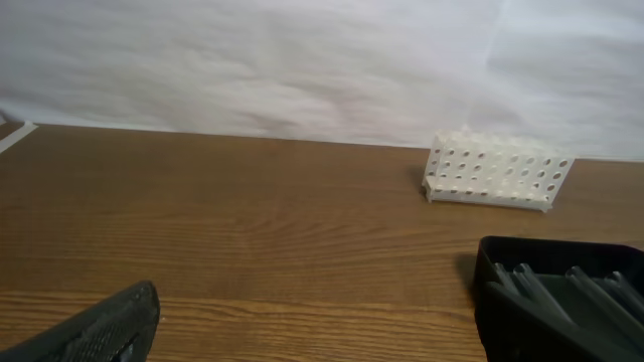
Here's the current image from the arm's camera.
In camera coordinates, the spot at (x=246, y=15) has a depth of 0.52 m.
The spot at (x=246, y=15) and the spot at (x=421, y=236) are 0.43 m apart.
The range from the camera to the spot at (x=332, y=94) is 0.59 m.
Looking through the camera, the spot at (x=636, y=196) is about 0.53 m away.
